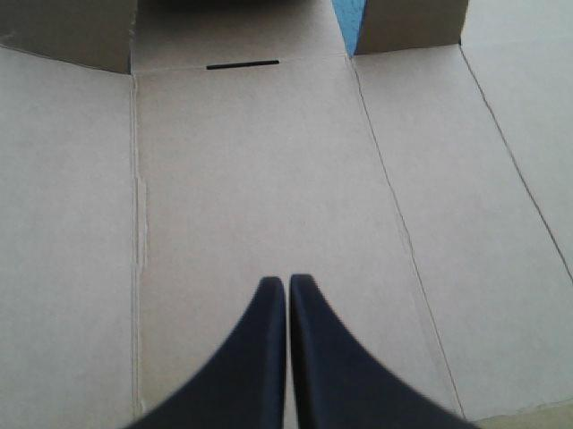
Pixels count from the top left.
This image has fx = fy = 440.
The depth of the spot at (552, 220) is 315 mm.
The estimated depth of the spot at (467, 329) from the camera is 281 mm.
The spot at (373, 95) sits 361 mm from the camera.
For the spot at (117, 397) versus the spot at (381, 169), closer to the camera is the spot at (117, 397).
